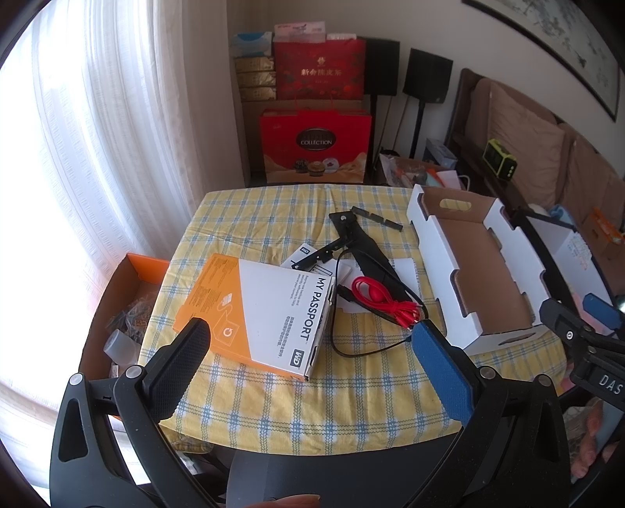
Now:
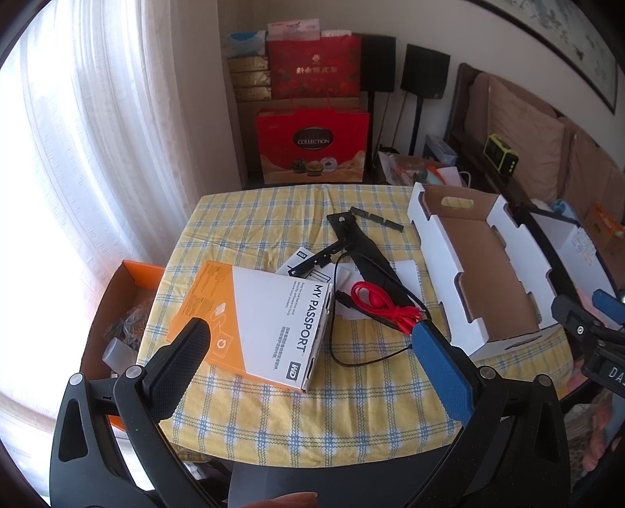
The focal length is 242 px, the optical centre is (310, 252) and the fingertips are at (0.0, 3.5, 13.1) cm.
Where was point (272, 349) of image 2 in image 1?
[277, 337]
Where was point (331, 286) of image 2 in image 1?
[334, 280]
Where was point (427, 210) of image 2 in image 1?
[425, 211]
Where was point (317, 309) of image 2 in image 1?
[320, 301]
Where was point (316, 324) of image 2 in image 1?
[319, 314]
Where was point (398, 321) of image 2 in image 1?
[396, 315]
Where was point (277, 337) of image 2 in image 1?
[281, 326]
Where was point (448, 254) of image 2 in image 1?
[445, 252]
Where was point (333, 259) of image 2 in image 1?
[335, 255]
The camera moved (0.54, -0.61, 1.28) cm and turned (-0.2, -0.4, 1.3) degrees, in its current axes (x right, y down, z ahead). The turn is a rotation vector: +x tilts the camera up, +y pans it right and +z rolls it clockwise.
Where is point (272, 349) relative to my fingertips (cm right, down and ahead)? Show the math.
Same point in image 1: (277, 337)
Lens distortion: too large to triangulate
Depth by eye ≈ 18.4 cm
Right of the camera ≈ -3.1 cm
Down from the camera ≈ 7.9 cm
Offset = (right, down, depth) - fingertips = (-3.1, 7.9, 18.4) - (0.0, 3.5, 13.1) = (-3.1, 4.4, 5.3) cm
Is that point where the fingertips would close? no
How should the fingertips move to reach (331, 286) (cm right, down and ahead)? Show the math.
Same point in image 1: (334, 280)
Lens distortion: small
Without the rotation = (334, 280) rotated by (0.2, 0.4, -1.3) degrees = (336, 279)
Shift in y = 279 - 286 = -7 px, too small to triangulate
Depth by eye ≈ 22.1 cm
Right of the camera = (x - centre x) × depth / focal length = (331 - 310) × 22.1 / 242 = 1.9 cm
Down from the camera = (y - centre y) × depth / focal length = (286 - 252) × 22.1 / 242 = 3.1 cm
Offset = (right, down, depth) - fingertips = (1.9, 3.1, 22.1) - (0.0, 3.5, 13.1) = (1.9, -0.4, 9.0) cm
Is that point where the fingertips would close? no
